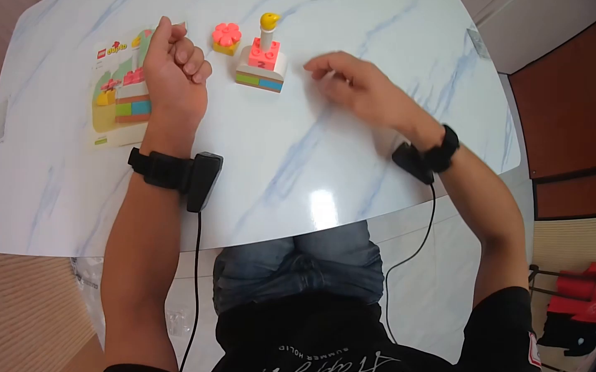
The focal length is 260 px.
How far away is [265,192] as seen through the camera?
12.95 inches

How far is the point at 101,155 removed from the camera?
0.285m

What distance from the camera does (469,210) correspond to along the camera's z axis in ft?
0.933

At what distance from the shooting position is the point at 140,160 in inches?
9.39

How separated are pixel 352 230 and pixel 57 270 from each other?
1117 mm

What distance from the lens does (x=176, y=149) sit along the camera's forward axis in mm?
253

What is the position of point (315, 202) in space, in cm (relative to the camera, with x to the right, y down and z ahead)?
(2.3, 2.2, 33.9)

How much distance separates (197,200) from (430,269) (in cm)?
132.8

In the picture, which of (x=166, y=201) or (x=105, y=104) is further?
(x=105, y=104)

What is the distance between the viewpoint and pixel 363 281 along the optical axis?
44.5cm

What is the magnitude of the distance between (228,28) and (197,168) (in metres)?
0.199

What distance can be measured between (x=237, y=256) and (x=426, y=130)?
36.7 centimetres

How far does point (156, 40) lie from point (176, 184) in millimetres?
161

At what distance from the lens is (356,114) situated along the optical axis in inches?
10.93

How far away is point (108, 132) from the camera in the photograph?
0.287m

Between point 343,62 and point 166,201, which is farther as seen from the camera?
point 343,62

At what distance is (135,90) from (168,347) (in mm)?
346

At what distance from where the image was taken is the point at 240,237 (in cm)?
31.7

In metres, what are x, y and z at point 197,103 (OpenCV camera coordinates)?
(-0.114, -0.094, 0.265)

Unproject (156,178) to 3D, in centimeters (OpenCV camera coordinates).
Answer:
(-14.9, -0.6, 24.2)
